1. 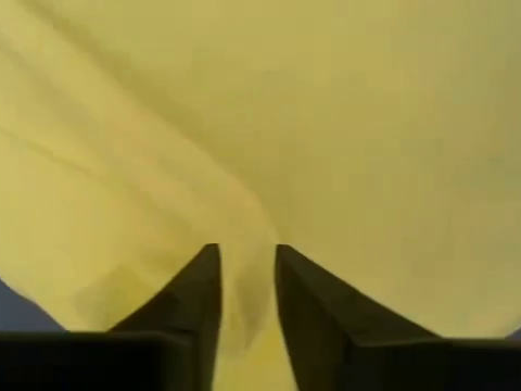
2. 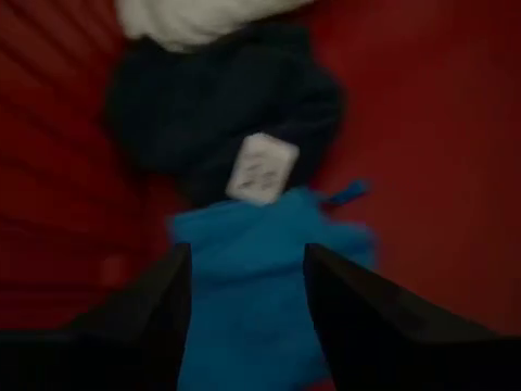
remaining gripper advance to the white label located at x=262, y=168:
6.8 in
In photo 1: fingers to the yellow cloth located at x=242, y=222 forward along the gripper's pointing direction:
1.9 in
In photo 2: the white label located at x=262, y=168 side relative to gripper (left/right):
Right
